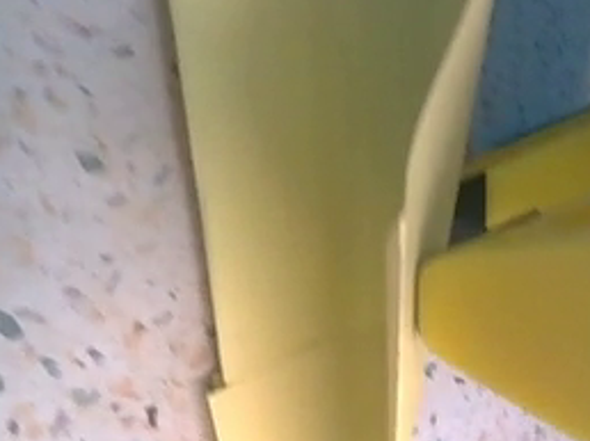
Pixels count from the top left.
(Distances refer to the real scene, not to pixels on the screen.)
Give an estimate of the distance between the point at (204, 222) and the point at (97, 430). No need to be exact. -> approximately 37 millimetres
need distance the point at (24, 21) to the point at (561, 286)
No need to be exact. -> approximately 84 millimetres
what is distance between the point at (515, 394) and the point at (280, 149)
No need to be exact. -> approximately 63 millimetres
